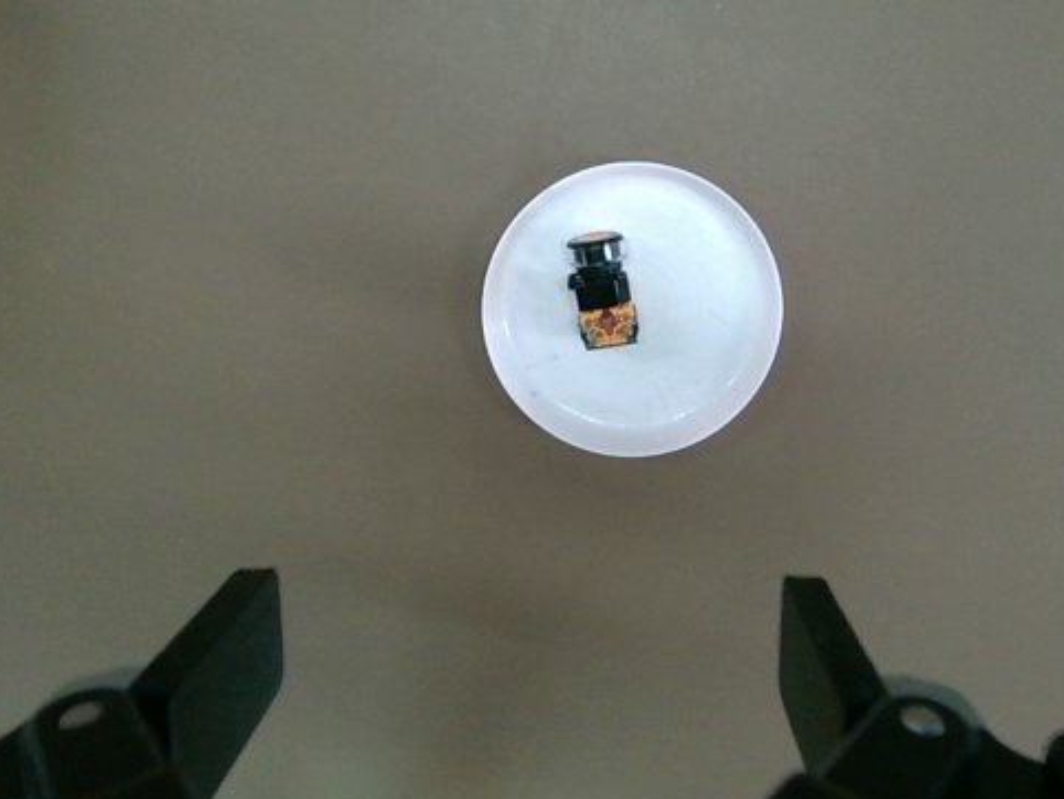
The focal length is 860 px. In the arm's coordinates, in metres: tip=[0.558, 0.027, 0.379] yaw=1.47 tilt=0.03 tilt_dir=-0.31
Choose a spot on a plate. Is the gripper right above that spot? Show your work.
Plate: pixel (705, 281)
Where the gripper would land: (575, 296)
Offset right in the picture ≈ 0.082 m
Offset up in the picture ≈ 0.008 m
Picture right, in the arm's axes = (cos(yaw), sin(yaw)) = (cos(1.47), sin(1.47)) = (0.101, 0.995)
Picture up, in the arm's axes = (-sin(yaw), cos(yaw)) = (-0.995, 0.101)
Move = offset right × picture right + offset up × picture up = 0.082 × (0.101, 0.995) + 0.008 × (-0.995, 0.101) = (0.000, 0.082) m
New position = tip + move = (0.558, 0.027) + (0.000, 0.082) = (0.558, 0.109) m
Distance to move = √(0.000² + 0.082²) = 0.082 m
Lined up (within 0.02 m)? 0.082 ≥ 0.02, so no
